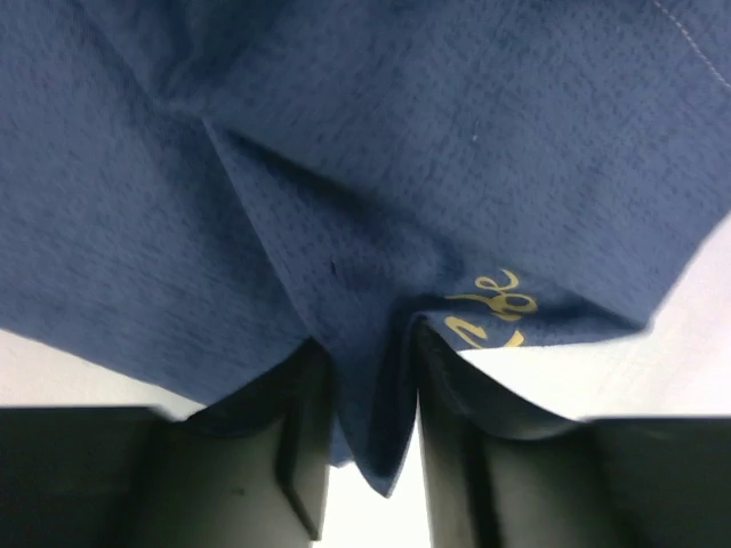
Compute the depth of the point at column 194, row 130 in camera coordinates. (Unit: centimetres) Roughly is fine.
roughly 12 centimetres
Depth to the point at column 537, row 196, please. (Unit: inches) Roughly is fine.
roughly 5 inches
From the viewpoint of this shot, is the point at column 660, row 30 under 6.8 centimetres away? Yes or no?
no
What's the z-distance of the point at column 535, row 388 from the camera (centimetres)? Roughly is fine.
roughly 16 centimetres
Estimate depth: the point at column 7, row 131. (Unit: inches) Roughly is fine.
roughly 5 inches
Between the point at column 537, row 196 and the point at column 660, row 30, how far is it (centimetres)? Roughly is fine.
roughly 5 centimetres
